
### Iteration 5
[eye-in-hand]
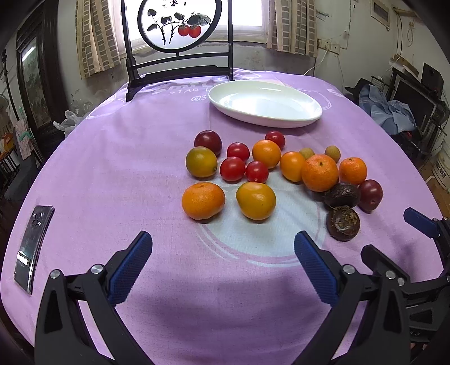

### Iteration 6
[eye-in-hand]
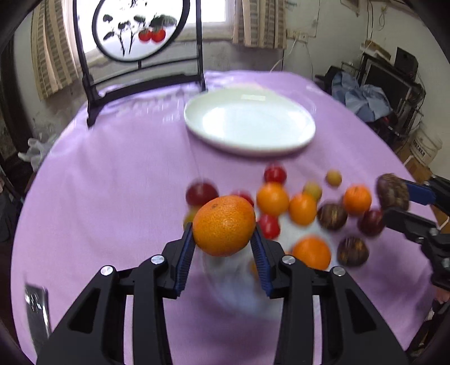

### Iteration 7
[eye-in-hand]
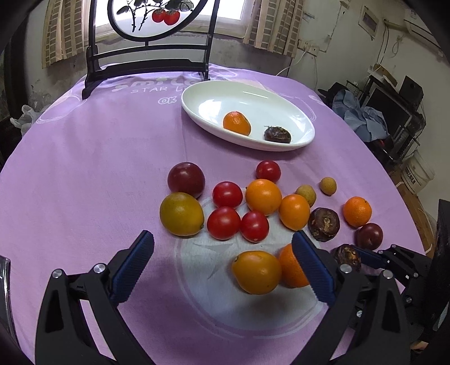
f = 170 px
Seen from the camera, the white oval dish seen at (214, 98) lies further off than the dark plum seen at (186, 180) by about 170 mm.
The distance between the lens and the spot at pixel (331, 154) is 293 mm.
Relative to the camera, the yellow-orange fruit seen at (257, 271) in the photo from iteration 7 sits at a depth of 117 mm.
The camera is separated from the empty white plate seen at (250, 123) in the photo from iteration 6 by 324 mm.
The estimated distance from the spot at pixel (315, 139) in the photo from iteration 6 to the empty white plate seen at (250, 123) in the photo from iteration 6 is 136 mm.
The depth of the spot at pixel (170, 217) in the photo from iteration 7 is 136 mm.
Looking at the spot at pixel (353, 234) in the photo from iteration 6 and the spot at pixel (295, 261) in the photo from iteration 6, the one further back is the spot at pixel (353, 234) in the photo from iteration 6.
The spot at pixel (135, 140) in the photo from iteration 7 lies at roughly 224 mm from the camera.
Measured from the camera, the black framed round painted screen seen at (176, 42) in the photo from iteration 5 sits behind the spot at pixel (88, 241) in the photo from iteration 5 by 241 mm.
